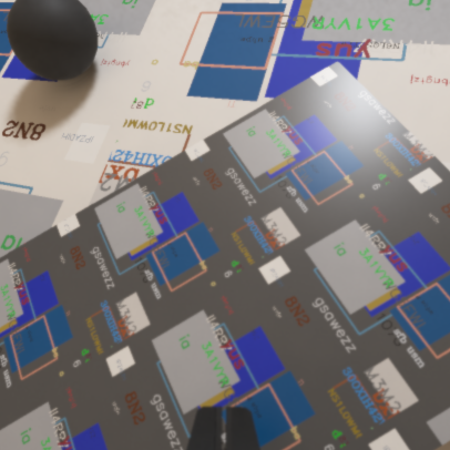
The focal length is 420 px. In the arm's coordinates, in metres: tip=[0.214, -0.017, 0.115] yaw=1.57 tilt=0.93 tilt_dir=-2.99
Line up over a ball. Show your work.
Ball: pixel (52, 33)
Where the gripper would land if lowered straight down: (239, 412)
Error right in the image: about -0.099 m
Error up in the image: about 0.182 m
Image right, in the arm's axes = (cos(yaw), sin(yaw)) = (cos(1.57), sin(1.57)) = (0.001, 1.000)
Image up, in the arm's axes = (-sin(yaw), cos(yaw)) = (-1.000, 0.001)
Move = error right * image right + error up * image up = -0.099 * (0.001, 1.000) + 0.182 * (-1.000, 0.001) = (-0.182, -0.099) m
Target = tip + move = (0.214, -0.017) + (-0.182, -0.099) = (0.032, -0.116) m
Length of the move = sqrt((-0.182)^2 + (-0.099)^2) = 0.207 m
Lined up already (within 0.02 m)? 0.207 >= 0.02, so no
